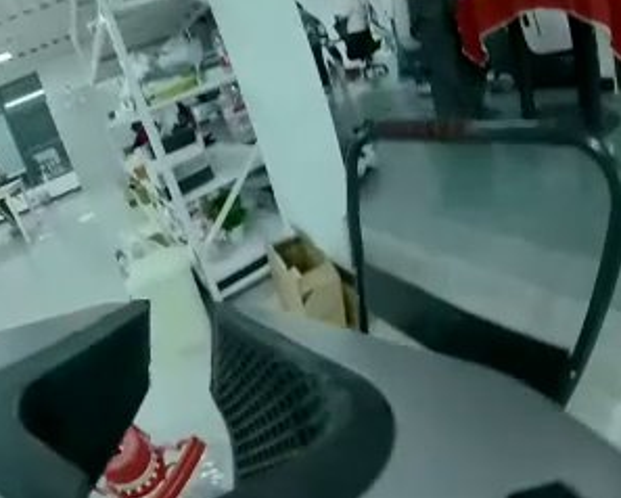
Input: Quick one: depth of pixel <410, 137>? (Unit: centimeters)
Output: Approximately 55.1 centimeters.
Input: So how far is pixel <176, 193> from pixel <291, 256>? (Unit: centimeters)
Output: Straight line: 57.0 centimeters.
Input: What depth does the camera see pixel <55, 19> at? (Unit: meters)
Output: Depth: 2.631 meters.
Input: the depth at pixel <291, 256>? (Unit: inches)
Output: It's roughly 56.7 inches from the lens.
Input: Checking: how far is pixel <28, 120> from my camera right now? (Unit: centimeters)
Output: Its depth is about 345.8 centimeters.
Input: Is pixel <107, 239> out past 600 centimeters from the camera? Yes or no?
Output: No.
